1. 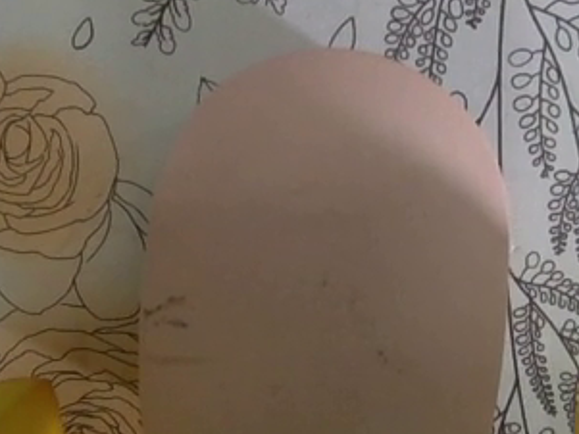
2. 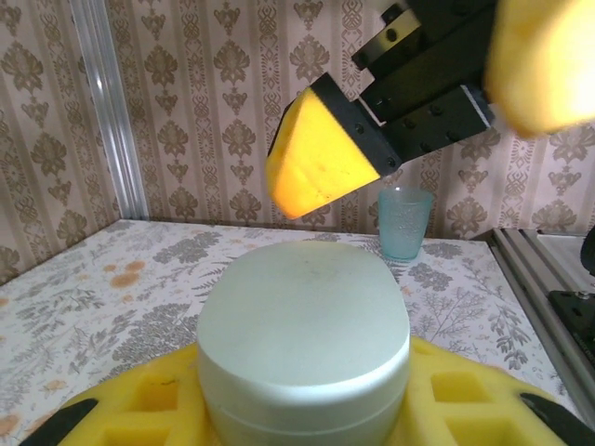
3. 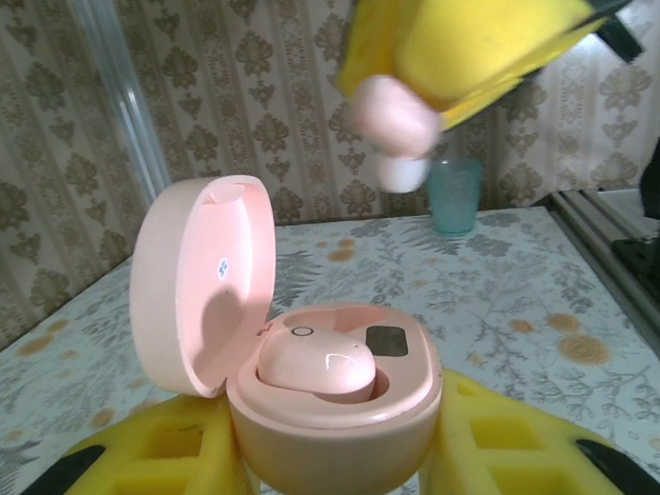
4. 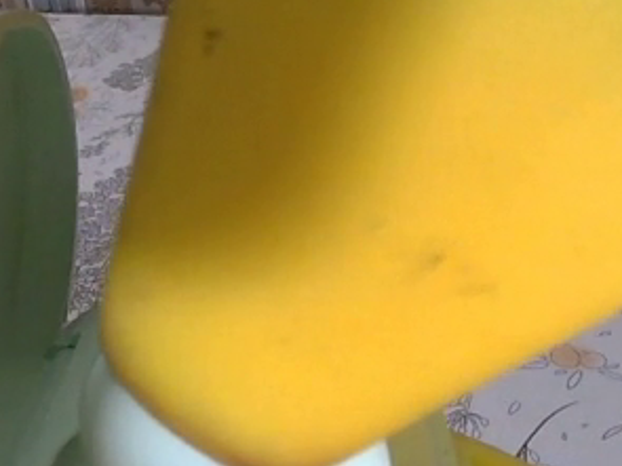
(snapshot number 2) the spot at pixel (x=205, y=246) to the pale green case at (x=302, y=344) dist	587 millimetres
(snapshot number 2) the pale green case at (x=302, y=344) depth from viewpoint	56 millimetres
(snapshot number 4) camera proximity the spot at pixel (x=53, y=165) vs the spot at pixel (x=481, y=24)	the spot at pixel (x=481, y=24)
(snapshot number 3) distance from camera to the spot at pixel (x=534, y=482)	55 millimetres
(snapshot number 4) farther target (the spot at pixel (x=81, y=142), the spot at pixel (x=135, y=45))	the spot at pixel (x=135, y=45)
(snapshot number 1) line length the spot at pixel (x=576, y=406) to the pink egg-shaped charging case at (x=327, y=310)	48 millimetres
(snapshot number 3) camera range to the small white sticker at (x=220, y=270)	89 millimetres
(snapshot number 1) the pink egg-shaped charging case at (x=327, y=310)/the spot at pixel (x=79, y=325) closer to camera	the pink egg-shaped charging case at (x=327, y=310)
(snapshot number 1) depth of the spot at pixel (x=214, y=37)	104 millimetres
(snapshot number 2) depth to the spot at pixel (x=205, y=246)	620 millimetres
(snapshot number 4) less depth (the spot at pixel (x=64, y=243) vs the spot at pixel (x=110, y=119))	the spot at pixel (x=64, y=243)
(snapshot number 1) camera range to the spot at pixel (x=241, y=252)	81 millimetres
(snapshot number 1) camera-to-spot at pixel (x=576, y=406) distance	107 millimetres
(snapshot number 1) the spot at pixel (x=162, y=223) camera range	83 millimetres
